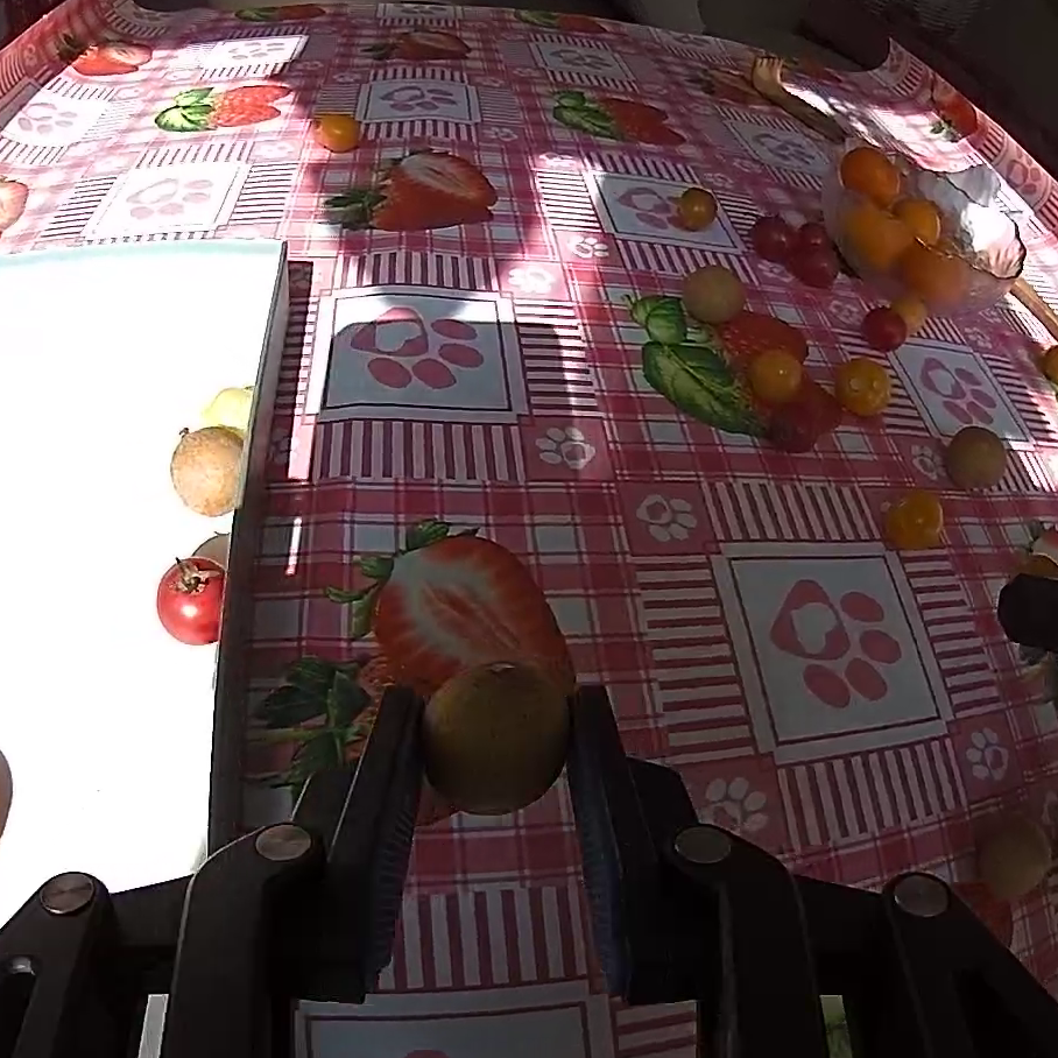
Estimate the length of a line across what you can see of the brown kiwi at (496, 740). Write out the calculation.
Physical size ≈ 2.5 cm
Opposite edges: (496, 663), (496, 815)
Size in pixels = 815 - 663 = 152 px
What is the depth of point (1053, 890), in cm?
15.6
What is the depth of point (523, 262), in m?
0.296
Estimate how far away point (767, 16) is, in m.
1.073
